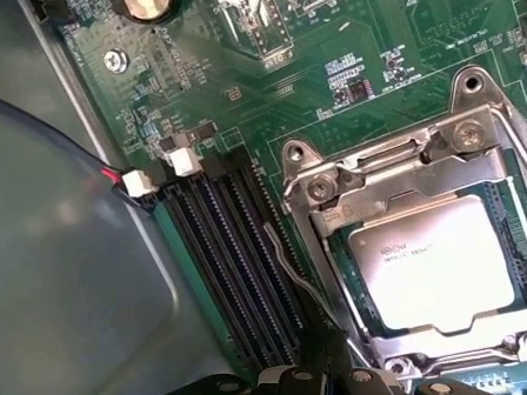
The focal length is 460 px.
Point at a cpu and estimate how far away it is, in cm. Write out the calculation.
Location: (433, 265)
Edge pixels: (371, 294), (500, 248)
Apparent span = sqrt((500 - 371)^2 + (294 - 248)^2) = 137 px
Real span: about 4.3 cm
Distance = focal length * real span / apparent span = 460 * 4.3 / 137 = 14.4 cm
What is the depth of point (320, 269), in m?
0.163
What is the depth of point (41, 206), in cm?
13.9
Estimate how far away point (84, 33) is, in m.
0.160
